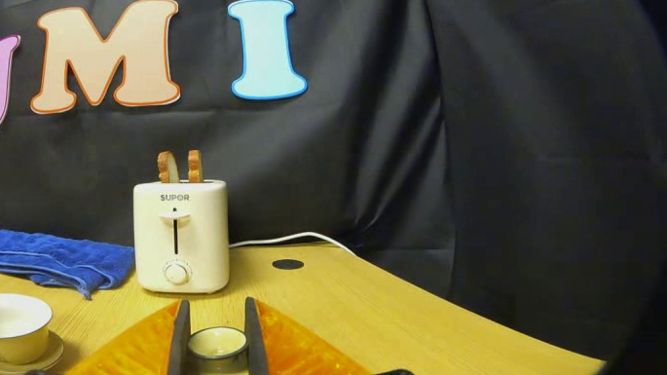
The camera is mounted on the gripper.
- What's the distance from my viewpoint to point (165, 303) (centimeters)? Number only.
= 34.6
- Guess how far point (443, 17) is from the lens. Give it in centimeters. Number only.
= 72.2
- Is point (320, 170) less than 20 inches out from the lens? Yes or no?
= no
